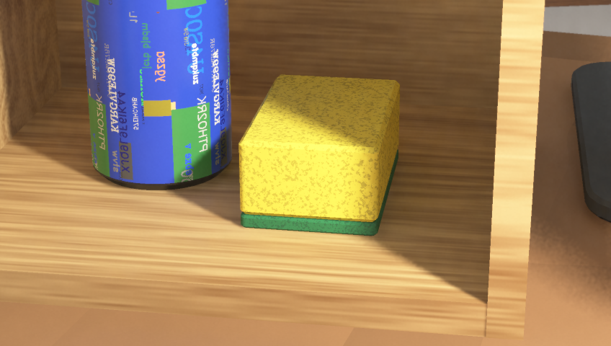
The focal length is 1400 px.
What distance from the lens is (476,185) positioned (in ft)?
2.116

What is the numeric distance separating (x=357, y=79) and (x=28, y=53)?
0.584 ft

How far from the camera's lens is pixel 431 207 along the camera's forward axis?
0.623 m

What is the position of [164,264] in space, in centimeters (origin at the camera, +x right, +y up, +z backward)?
(-5.7, -3.7, -57.1)

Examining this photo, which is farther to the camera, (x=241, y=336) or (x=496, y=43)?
(x=496, y=43)

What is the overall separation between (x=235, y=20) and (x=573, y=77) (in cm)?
20.2

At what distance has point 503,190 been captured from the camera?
519 millimetres

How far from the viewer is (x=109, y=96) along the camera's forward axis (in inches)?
24.66

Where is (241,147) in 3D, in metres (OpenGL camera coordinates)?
(-0.027, 0.011, -0.589)

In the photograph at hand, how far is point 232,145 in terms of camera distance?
27.26 inches

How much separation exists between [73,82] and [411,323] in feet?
0.997

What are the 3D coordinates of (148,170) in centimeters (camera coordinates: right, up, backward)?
(-7.1, 0.1, -63.3)

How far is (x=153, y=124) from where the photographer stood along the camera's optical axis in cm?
62.4

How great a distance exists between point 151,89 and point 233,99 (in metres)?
0.140

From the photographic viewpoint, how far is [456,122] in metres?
0.721

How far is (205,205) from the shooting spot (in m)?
0.625

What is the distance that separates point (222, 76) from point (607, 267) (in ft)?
0.625

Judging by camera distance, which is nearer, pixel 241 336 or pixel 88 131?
pixel 241 336

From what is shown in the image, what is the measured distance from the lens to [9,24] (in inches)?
27.20

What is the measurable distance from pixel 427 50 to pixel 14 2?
0.700 ft
